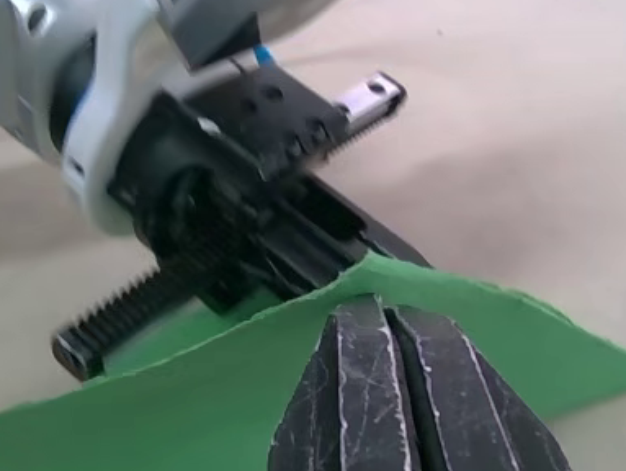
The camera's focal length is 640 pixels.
**camera distance: the spot at pixel (373, 409) less than the spot at pixel (113, 170)?**
yes

**Estimate how far from the lens the spot at pixel (154, 239) is. No need to be exact.**
I'd estimate 6 inches.

**Work out how far the spot at pixel (339, 357) is from the spot at pixel (159, 224). No need to be exact.**
Roughly 4 inches.

**What's the distance to the spot at pixel (107, 41) from the camera position? No need to be exact.**
Maybe 6 inches.

